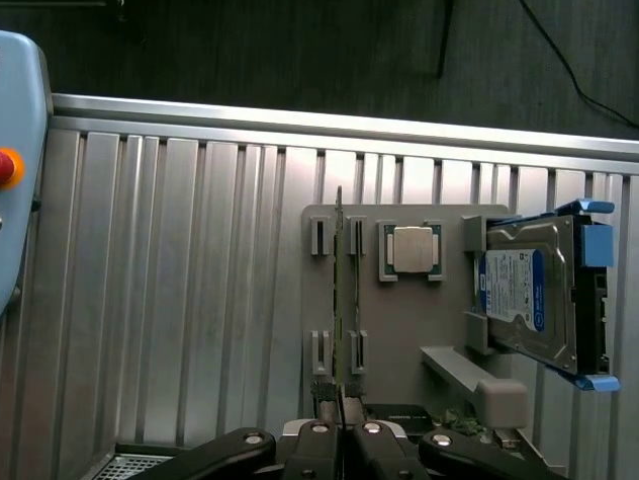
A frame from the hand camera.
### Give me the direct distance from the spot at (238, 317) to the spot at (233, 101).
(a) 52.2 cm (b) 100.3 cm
(b)

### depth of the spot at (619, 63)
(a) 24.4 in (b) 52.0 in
(b)

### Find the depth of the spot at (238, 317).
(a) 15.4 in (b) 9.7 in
(a)

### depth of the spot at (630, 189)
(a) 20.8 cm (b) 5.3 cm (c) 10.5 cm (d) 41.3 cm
(d)

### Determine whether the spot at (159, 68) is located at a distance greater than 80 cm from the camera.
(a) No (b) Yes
(b)

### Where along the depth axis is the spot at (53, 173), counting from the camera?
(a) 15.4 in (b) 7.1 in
(a)

